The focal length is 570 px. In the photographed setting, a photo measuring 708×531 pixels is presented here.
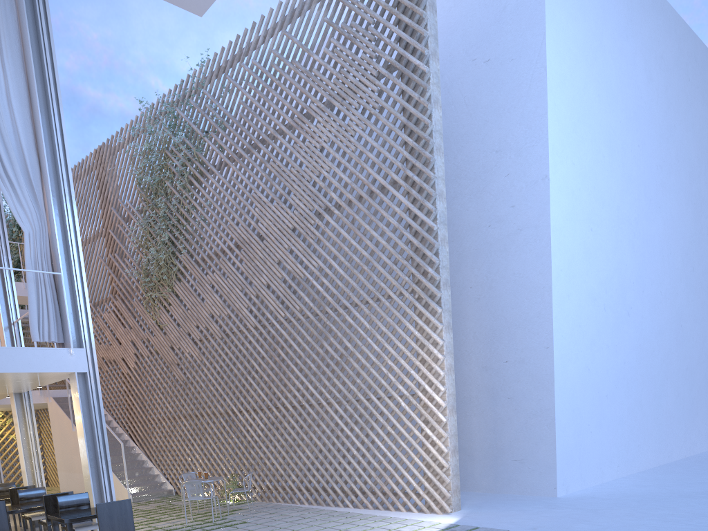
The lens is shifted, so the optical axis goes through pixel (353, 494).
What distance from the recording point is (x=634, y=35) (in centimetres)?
519

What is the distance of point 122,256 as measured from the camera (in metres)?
6.96

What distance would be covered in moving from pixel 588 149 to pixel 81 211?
6.02 meters

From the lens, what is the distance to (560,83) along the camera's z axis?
4.37 m

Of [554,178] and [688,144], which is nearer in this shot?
[554,178]

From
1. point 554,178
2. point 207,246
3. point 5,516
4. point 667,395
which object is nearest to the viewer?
point 5,516

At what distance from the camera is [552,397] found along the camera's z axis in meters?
4.58

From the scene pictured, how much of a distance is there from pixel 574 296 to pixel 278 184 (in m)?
2.70

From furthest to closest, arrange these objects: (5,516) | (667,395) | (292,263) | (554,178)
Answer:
1. (667,395)
2. (292,263)
3. (554,178)
4. (5,516)

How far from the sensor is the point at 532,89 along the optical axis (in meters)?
4.33

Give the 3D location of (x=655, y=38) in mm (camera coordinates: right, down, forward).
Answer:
(2911, -4407, 5500)

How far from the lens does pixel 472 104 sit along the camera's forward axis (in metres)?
4.72

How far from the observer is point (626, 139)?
520cm

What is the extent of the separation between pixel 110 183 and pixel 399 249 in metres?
3.78

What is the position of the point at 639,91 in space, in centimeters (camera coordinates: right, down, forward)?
(267, -377, 532)

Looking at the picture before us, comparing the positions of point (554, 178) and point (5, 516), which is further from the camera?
point (554, 178)

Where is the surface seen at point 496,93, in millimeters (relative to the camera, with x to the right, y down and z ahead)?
(1142, -3203, 4549)

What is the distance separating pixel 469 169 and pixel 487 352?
5.06 feet

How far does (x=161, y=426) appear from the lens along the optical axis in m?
6.70

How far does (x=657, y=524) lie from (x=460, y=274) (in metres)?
2.81

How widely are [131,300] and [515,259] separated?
14.6ft

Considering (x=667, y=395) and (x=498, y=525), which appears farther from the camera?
(x=667, y=395)

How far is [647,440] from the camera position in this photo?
232 inches
